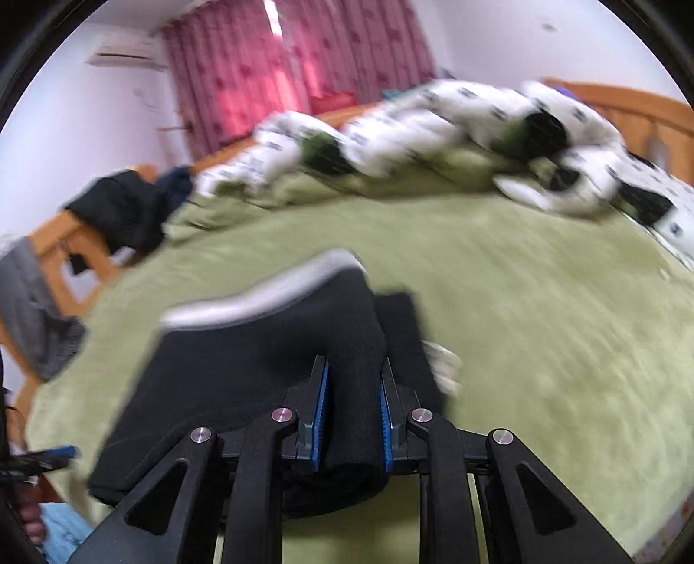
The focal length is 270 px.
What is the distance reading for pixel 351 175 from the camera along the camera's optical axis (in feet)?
2.200

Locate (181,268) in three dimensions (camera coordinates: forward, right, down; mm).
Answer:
(644, -482, -77)

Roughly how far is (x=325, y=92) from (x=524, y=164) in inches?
80.97

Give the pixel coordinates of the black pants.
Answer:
[260, 369]

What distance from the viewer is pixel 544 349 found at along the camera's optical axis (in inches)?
8.46

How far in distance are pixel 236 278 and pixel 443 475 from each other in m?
0.514

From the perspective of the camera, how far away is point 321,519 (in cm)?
15.1

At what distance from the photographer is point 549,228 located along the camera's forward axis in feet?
1.273

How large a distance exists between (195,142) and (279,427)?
2848 mm

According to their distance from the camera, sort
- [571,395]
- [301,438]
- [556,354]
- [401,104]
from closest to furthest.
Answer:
[301,438]
[571,395]
[556,354]
[401,104]

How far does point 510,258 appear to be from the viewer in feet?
1.134

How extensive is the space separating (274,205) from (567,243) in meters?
0.758

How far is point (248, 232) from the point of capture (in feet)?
2.319

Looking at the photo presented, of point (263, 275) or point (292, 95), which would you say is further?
point (292, 95)

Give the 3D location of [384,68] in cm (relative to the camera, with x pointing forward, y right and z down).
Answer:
(168.0, 28.8, -196.8)

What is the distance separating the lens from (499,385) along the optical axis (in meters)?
0.205

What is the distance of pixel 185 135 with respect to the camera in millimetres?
1900

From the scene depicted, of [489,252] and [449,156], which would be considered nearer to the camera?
[489,252]
